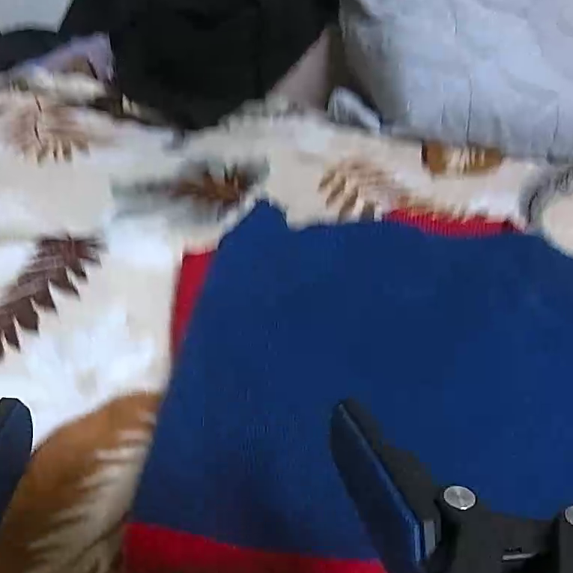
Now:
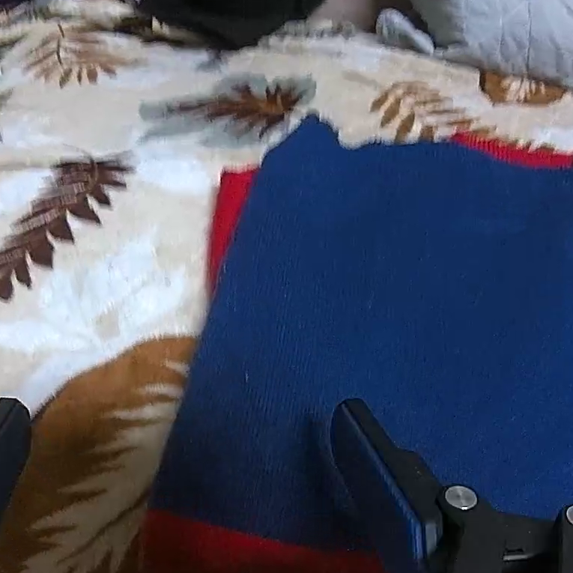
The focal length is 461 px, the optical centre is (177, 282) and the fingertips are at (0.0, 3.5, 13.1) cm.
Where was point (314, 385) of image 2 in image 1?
[269, 427]
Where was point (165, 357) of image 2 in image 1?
[136, 410]
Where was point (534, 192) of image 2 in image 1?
[465, 257]
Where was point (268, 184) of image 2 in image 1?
[224, 262]
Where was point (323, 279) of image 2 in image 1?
[268, 344]
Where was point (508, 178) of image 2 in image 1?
[442, 247]
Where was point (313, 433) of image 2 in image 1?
[270, 465]
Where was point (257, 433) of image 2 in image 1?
[221, 464]
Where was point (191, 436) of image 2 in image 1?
[163, 467]
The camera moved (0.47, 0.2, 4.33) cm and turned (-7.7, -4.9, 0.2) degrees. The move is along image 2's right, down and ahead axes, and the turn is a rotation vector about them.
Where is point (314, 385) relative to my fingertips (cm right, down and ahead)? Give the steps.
Same point in image 1: (269, 427)
Lens distortion: too large to triangulate
Depth ≈ 14.6 cm
Right of the camera ≈ 4.5 cm
Down from the camera ≈ 3.4 cm
From the fingertips = (right, down, depth) − fingertips = (4.5, 3.4, 14.6) − (0.0, 3.5, 13.1) = (4.5, -0.1, 1.5) cm
Between the fingers? maybe
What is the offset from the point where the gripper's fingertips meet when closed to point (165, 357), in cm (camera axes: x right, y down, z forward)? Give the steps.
Same point in image 1: (136, 410)
Lens distortion: too large to triangulate
Depth ≈ 19.5 cm
Right of the camera = (x − centre x) × depth ÷ focal length = (165 − 177) × 19.5 ÷ 461 = -0.5 cm
Down from the camera = (y − centre y) × depth ÷ focal length = (357 − 282) × 19.5 ÷ 461 = 3.2 cm
From the fingertips = (right, down, depth) − fingertips = (-0.5, 3.2, 19.5) − (0.0, 3.5, 13.1) = (-0.5, -0.3, 6.4) cm
Between the fingers? no
